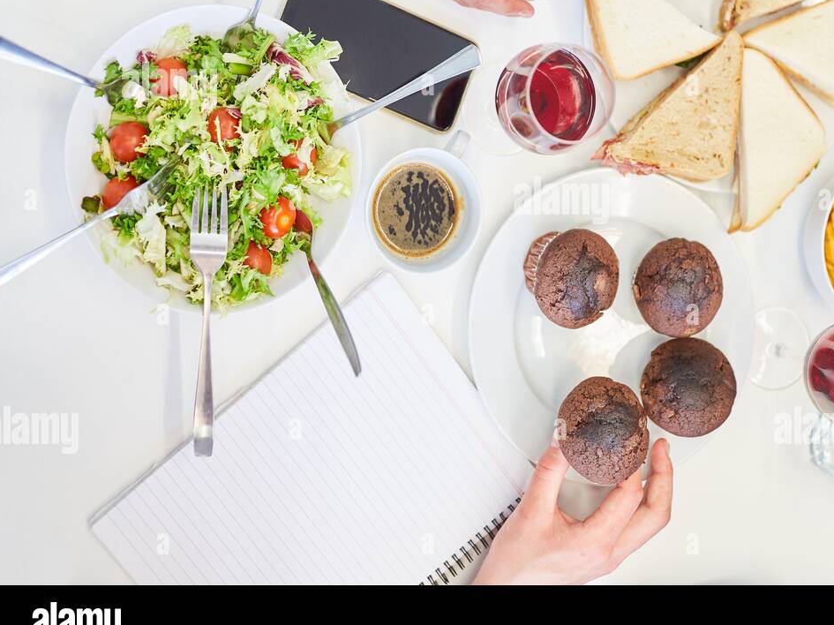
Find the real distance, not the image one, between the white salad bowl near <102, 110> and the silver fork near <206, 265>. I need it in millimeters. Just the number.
129
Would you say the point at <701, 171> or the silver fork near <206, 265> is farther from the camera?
point at <701, 171>
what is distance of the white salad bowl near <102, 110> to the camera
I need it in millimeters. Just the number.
719
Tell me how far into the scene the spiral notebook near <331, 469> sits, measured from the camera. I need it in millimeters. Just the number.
803
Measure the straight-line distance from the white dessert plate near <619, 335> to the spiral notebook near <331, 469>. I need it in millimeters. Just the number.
248
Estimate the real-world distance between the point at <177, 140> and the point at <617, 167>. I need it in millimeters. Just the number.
323
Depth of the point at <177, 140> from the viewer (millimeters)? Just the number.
716
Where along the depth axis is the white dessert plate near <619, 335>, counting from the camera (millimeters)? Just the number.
838
